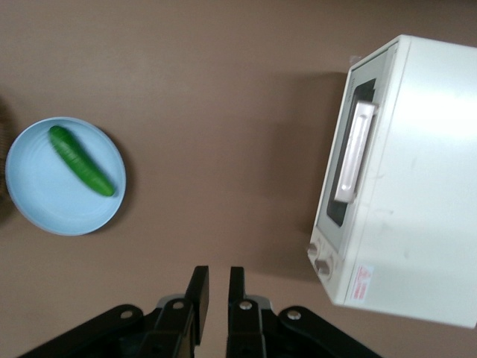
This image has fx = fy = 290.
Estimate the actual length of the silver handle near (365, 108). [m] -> I'd guess 0.132 metres.
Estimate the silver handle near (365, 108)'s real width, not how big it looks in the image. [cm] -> roughly 2.3 centimetres
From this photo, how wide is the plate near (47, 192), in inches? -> It measures about 8.8 inches.
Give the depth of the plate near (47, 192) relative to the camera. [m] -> Depth: 0.567 metres.
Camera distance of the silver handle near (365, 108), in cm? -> It's 36.8 centimetres away.
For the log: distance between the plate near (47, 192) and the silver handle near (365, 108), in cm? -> I'd say 59.4 centimetres.
